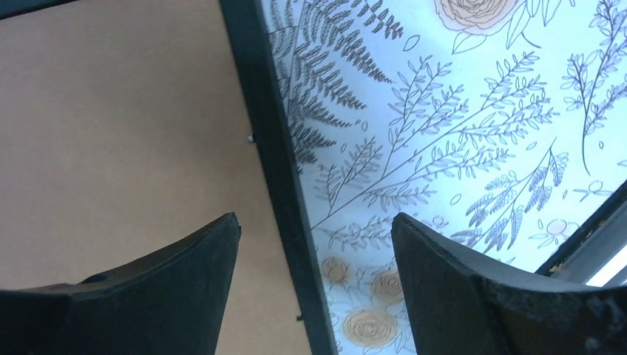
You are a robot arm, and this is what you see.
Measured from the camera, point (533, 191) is 7 inches away.
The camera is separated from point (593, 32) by 6 inches.
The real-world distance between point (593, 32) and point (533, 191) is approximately 3 inches.
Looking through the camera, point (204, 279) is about 4 inches away.
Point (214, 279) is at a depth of 5 inches.
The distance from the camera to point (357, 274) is 8 inches.
